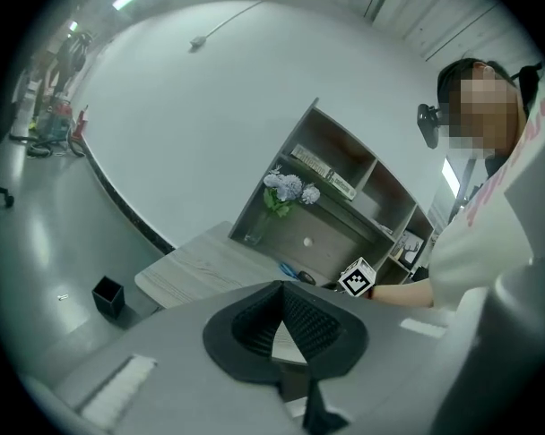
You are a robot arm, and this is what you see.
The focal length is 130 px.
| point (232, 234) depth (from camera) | 469mm |
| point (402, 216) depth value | 476mm |
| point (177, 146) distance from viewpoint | 611mm |
